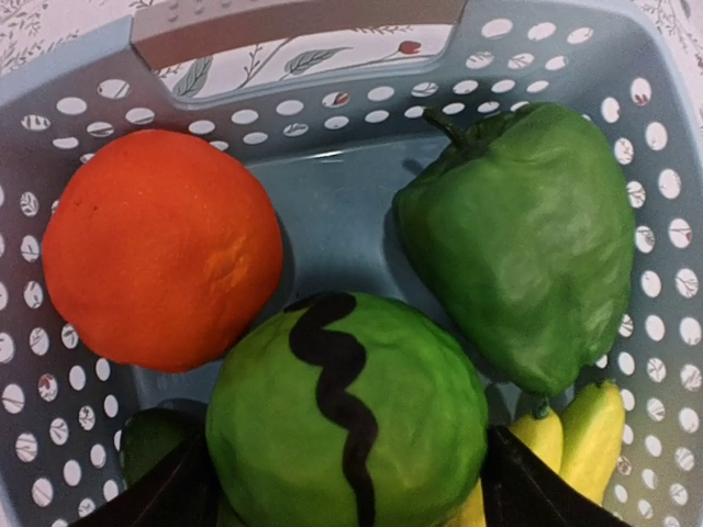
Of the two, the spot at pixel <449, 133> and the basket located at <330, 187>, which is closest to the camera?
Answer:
the spot at pixel <449, 133>
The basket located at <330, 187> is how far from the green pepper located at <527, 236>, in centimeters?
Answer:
8.7 centimeters
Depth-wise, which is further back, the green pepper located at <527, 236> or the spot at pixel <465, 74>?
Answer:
the spot at pixel <465, 74>
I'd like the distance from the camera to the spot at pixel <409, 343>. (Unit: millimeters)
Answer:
80 millimeters
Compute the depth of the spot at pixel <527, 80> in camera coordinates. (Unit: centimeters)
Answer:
10.9 centimeters
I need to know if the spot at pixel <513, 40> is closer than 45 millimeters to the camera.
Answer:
no
